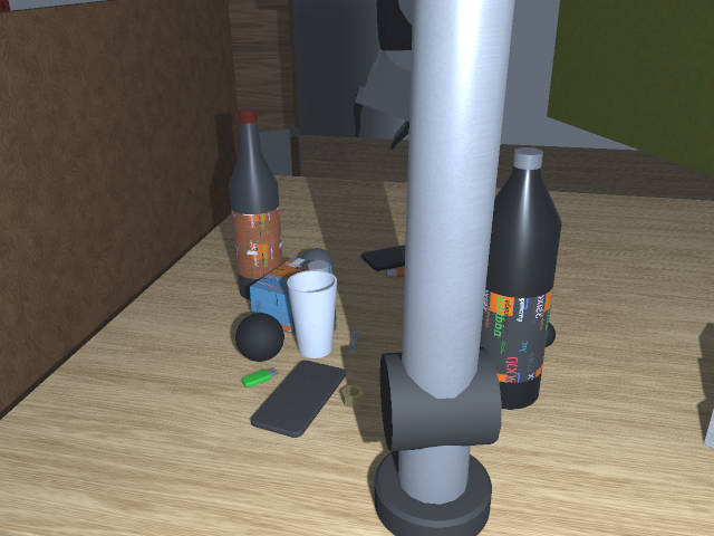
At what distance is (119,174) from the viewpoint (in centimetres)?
114.5

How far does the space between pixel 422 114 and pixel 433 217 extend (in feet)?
0.248

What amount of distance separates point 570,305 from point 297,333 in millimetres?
444

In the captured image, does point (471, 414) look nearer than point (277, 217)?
Yes

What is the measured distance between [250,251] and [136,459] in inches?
15.24

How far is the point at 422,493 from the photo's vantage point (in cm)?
61.0

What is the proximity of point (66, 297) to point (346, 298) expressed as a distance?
1.463 ft

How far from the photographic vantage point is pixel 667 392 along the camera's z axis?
2.691 ft

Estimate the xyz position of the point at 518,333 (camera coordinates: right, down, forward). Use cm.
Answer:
(18.6, 7.5, 74.6)

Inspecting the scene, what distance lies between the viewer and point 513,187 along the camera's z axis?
701mm

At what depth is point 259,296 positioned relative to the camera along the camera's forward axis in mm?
962

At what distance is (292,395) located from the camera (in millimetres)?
810

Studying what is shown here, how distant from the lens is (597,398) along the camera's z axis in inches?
31.95

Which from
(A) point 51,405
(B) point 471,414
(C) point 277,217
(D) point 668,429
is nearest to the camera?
(B) point 471,414

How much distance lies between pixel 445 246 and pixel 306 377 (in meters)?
0.413

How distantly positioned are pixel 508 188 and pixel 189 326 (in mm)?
532

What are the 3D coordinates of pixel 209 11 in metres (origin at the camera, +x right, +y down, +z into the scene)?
(-0.326, -0.565, 1.426)

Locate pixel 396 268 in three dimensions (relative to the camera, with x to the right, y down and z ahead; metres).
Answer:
(0.071, 0.001, 1.156)

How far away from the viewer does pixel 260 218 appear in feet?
3.258

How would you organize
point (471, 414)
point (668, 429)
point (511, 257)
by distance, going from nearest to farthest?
point (471, 414) → point (511, 257) → point (668, 429)

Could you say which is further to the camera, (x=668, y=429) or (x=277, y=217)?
(x=277, y=217)

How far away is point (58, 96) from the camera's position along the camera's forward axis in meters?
0.971

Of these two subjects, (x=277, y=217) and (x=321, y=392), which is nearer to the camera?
(x=321, y=392)
